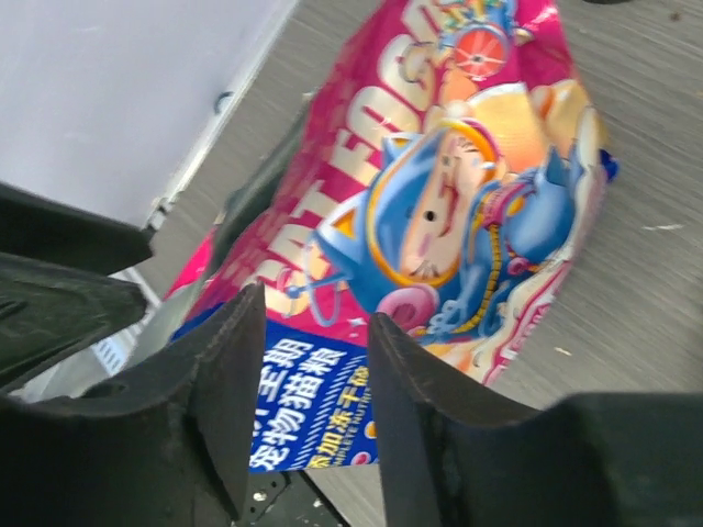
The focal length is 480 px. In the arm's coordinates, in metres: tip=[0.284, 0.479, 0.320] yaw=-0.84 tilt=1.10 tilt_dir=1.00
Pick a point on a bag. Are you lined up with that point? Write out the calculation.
Bag: pixel (424, 224)
Going straight down, the gripper lands at: (476, 331)
Gap right in the picture ≈ 0.016 m (measured parallel to the ground, though from here the point appears left of the landing spot)
Gap up in the picture ≈ 0.046 m
Picture right, in the arm's axes = (cos(yaw), sin(yaw)) = (cos(-0.84), sin(-0.84)) = (0.667, -0.745)
Picture up, in the arm's axes = (-sin(yaw), cos(yaw)) = (0.745, 0.667)
Move = gap right × picture right + gap up × picture up = 0.016 × (0.667, -0.745) + 0.046 × (0.745, 0.667) = (0.045, 0.019) m
Goal = tip + move = (0.284, 0.479) + (0.045, 0.019) = (0.329, 0.498) m
Length of the move = √(0.045² + 0.019²) = 0.049 m
Lined up (within 0.02 m)? 0.049 ≥ 0.02, so no
